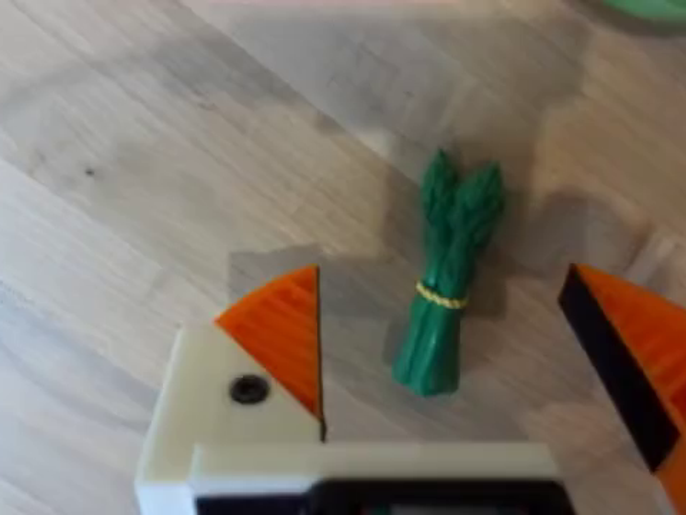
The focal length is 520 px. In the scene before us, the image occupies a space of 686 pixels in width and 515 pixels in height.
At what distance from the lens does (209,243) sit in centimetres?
22.1

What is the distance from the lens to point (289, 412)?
11.1 centimetres

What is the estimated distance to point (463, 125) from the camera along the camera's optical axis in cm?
21.2

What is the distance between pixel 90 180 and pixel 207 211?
0.164 ft

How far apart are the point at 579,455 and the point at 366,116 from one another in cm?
18.6

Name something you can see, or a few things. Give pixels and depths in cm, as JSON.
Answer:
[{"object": "veg", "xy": [445, 279], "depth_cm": 20.4}]

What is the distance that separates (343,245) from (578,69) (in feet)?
0.377

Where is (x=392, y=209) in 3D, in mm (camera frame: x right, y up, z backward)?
(20, 20, -219)

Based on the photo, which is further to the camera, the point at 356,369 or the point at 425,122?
the point at 356,369

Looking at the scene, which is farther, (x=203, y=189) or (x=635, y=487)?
(x=635, y=487)

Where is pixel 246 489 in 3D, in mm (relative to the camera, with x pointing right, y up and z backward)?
(-18, -42, -93)

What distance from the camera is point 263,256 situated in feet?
0.730

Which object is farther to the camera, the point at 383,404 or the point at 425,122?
the point at 383,404

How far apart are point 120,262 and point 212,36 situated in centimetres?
10.1

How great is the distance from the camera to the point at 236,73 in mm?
205

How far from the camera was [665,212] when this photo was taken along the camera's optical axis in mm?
223

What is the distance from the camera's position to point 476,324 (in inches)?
9.18

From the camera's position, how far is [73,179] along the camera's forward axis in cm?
21.2
